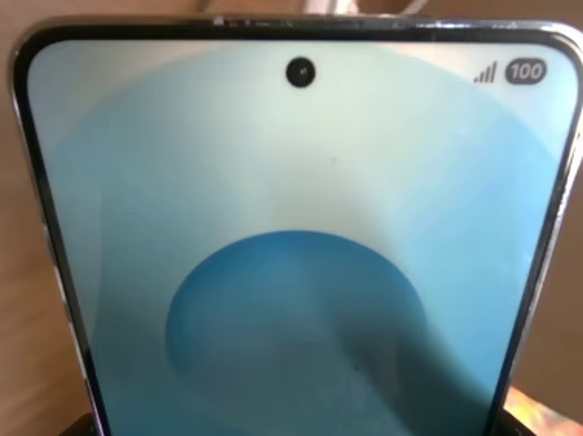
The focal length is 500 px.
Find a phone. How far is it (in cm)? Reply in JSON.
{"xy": [304, 170], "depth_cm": 7.1}
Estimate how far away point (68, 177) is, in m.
0.072
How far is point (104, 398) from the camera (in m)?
0.091
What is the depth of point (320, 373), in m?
0.087
